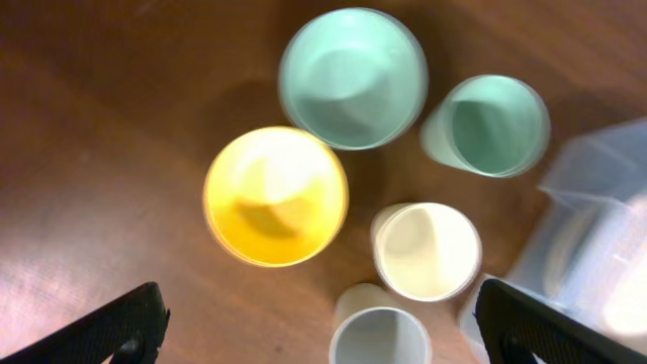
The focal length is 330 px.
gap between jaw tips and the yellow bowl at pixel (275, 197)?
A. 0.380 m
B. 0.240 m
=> B. 0.240 m
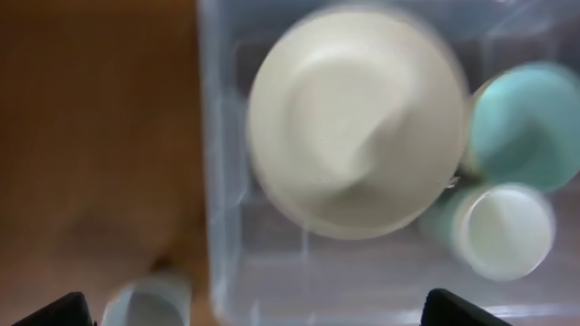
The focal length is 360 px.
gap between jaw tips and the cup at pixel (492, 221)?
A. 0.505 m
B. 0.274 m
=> B. 0.274 m
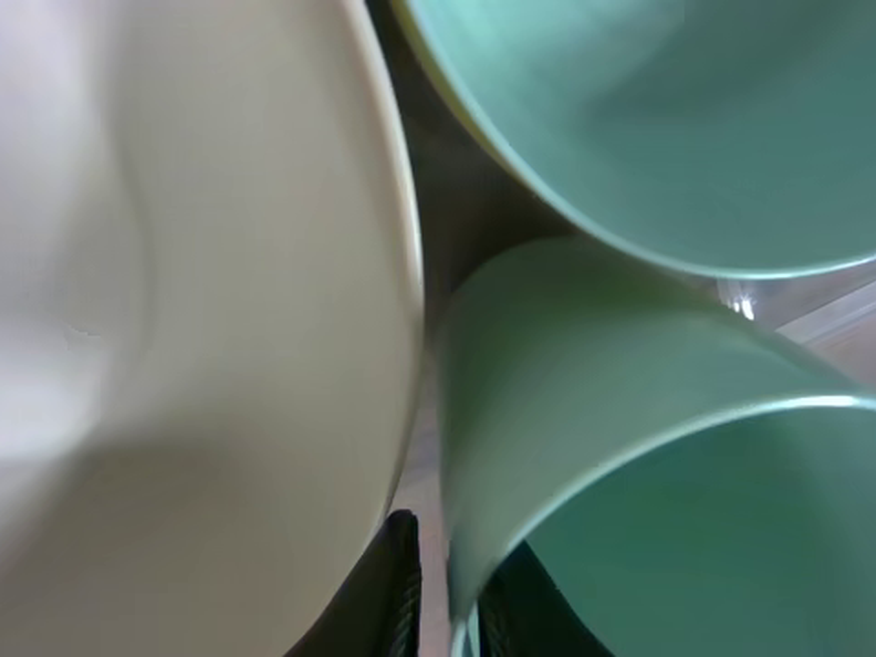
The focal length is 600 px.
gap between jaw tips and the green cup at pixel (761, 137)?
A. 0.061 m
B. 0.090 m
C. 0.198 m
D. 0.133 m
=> B. 0.090 m
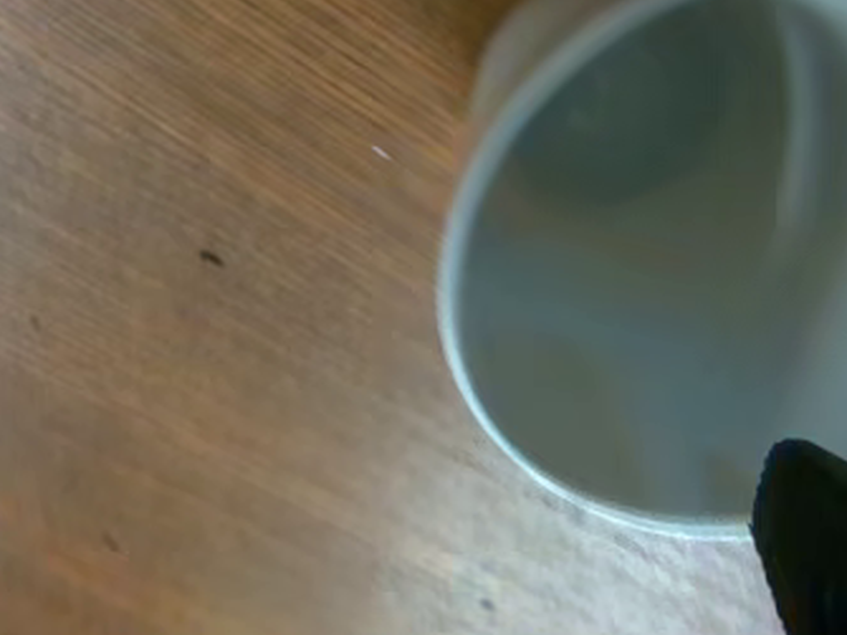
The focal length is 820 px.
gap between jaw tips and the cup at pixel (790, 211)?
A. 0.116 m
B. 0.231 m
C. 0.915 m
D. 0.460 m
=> A. 0.116 m
